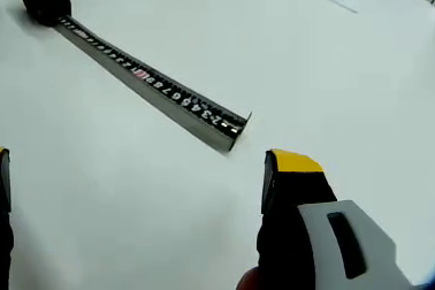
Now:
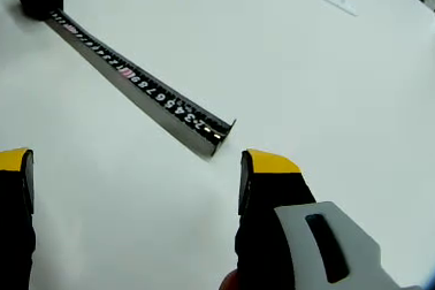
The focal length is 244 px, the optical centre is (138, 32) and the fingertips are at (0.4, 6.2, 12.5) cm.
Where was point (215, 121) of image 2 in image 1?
[231, 116]
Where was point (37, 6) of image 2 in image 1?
[45, 12]
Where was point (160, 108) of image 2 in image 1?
[177, 107]
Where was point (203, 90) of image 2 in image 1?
[216, 87]
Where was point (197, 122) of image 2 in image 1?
[214, 118]
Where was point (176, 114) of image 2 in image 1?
[193, 111]
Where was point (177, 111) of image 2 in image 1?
[194, 108]
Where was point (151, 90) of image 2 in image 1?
[166, 90]
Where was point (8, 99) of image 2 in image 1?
[20, 104]
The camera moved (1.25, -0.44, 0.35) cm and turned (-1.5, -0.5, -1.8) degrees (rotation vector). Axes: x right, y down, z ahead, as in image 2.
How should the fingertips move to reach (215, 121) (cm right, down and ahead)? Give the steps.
Same point in image 1: (231, 116)
Lens distortion: too large to triangulate
Estimated depth ~ 16.6 cm
Right of the camera ~ 5.7 cm
Down from the camera ~ 6.6 cm
Offset = (right, down, depth) - fingertips = (5.7, 6.6, 16.6) - (0.4, 6.2, 12.5) = (5.3, 0.4, 4.1) cm
Between the fingers? no
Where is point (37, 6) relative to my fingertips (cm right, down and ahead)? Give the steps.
Same point in image 1: (45, 12)
Lens distortion: too large to triangulate
Estimated depth ~ 29.2 cm
Right of the camera ~ -13.0 cm
Down from the camera ~ -3.3 cm
Offset = (right, down, depth) - fingertips = (-13.0, -3.3, 29.2) - (0.4, 6.2, 12.5) = (-13.4, -9.5, 16.7) cm
Between the fingers? no
